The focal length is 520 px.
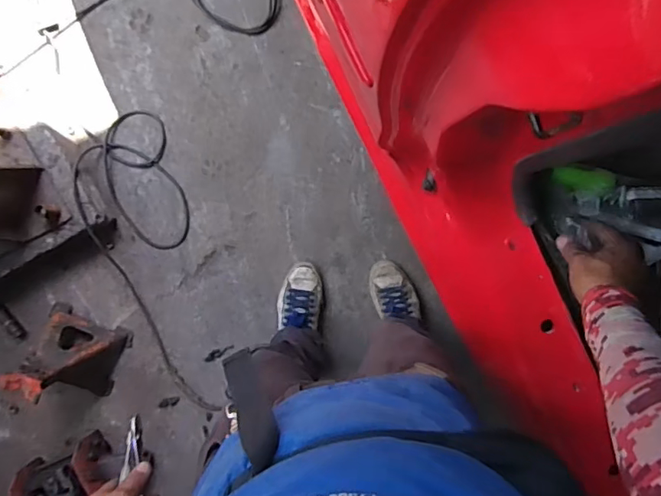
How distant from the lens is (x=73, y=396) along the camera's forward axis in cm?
152.1

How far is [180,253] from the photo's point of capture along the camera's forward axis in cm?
137.6

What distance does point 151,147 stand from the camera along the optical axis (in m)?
1.35

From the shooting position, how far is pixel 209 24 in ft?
4.34

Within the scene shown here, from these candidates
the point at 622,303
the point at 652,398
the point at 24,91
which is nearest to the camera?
the point at 652,398

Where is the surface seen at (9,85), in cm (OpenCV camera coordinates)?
(-76.4, -38.9, 130.9)

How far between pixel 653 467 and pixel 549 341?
0.36m

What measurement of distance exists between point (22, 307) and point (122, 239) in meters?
0.32

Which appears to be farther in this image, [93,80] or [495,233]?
[93,80]

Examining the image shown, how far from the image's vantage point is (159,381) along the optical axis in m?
1.39

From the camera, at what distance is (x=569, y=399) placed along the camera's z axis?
684 millimetres

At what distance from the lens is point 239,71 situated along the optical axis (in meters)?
1.33

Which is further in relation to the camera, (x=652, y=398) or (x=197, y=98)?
(x=197, y=98)

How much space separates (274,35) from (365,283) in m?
0.66

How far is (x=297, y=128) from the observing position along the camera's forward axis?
1.33m

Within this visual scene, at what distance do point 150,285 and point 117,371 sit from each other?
9.89 inches

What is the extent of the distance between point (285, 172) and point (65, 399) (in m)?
0.89

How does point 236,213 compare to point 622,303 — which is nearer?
point 622,303

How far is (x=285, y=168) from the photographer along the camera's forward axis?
1.34 metres

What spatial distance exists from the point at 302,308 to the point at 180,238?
0.37 meters

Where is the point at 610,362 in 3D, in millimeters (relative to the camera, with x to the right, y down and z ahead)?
(241, 98, 432)

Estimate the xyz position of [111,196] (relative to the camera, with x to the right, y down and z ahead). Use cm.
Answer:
(-54.4, -12.9, 134.7)

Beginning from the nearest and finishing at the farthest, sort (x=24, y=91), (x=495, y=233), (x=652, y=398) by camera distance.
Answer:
(x=652, y=398)
(x=495, y=233)
(x=24, y=91)
